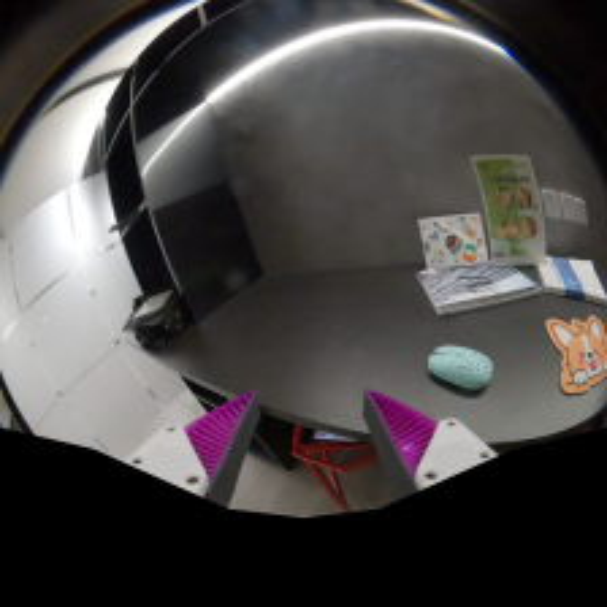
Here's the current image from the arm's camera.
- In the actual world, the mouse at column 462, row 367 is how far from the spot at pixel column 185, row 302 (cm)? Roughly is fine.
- Approximately 80 cm
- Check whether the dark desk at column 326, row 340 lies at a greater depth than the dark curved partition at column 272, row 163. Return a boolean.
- False
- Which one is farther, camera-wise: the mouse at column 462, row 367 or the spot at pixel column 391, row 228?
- The spot at pixel column 391, row 228
